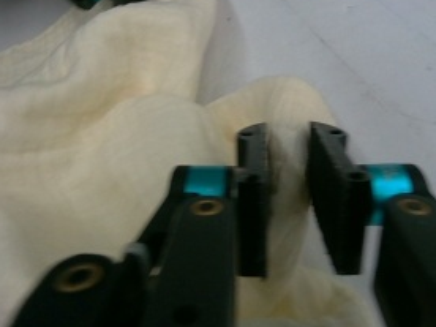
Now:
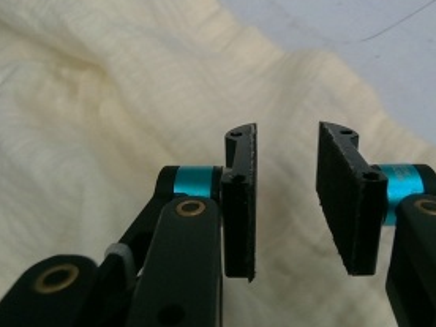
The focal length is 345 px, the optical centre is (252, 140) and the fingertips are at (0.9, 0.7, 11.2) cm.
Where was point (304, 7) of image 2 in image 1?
[382, 70]
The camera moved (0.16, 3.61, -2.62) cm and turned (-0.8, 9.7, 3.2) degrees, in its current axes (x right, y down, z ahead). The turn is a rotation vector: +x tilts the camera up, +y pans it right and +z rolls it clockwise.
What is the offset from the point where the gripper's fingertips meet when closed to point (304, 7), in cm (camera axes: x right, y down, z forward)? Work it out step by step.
Match in image 1: (382, 70)
Lens distortion: small
Without the rotation = (382, 70) rotated by (0.8, -9.7, -3.2) degrees = (315, 63)
Shift in y = 63 − 7 = 56 px
Pixels from centre = 63 − 140 = -77 px
Depth = (focal length × move down − pixels from centre × move ahead) ÷ shift = (345 × 3.61 − (-77) × (-2.62)) ÷ 56 = (1245.45 − 201.74) ÷ 56 = 1043.71 ÷ 56 = 18.6 cm
Right of the camera = (x − centre x) × depth ÷ focal length = (304 − 252) × 18.6 ÷ 345 = 2.8 cm
Down from the camera = (y − centre y) × depth ÷ focal length = (7 − 140) × 18.6 ÷ 345 = -7.2 cm
Offset = (right, down, depth) − fingertips = (2.8, -7.2, 18.6) − (0.9, 0.7, 11.2) = (1.9, -7.9, 7.4) cm
Between the fingers? no
